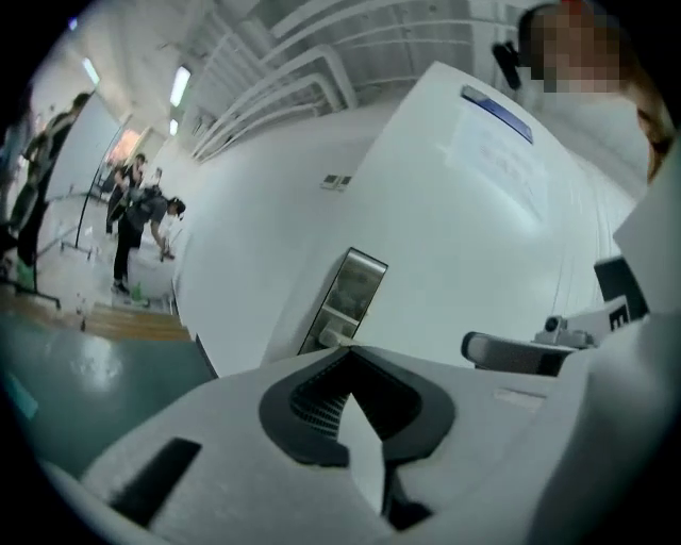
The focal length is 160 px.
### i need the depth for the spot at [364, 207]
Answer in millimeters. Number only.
256

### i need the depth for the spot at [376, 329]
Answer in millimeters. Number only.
242

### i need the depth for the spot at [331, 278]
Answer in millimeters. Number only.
250

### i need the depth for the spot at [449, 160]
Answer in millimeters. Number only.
247

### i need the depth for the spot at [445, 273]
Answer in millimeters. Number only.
237

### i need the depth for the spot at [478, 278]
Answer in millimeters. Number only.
231

